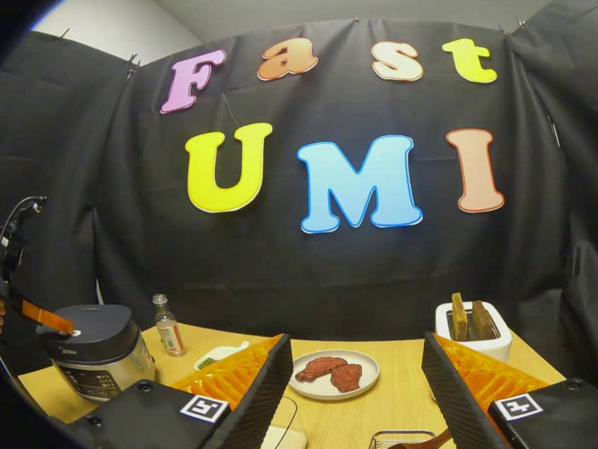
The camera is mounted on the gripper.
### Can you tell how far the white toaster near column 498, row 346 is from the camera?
11.2 in

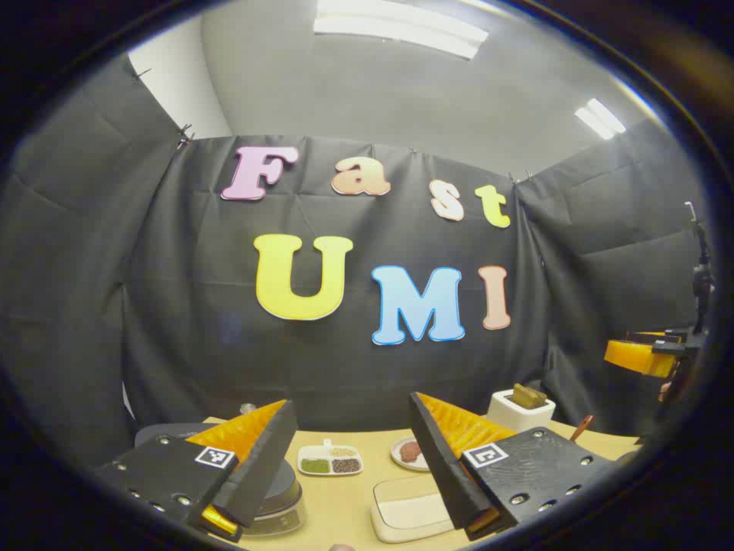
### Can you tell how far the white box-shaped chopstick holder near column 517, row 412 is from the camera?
20.1 in

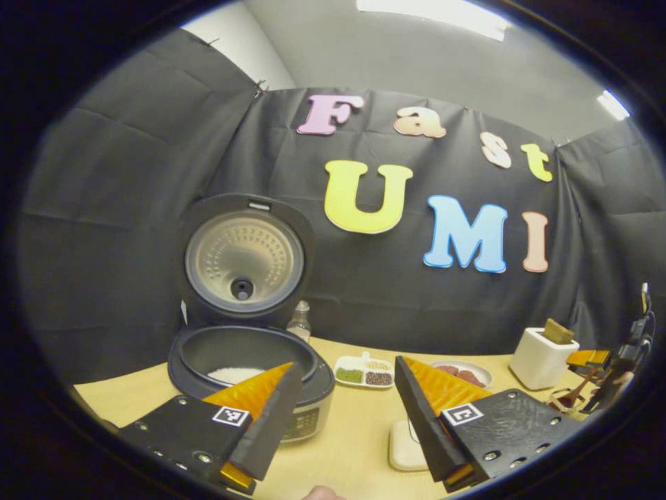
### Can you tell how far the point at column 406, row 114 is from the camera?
37.7 in

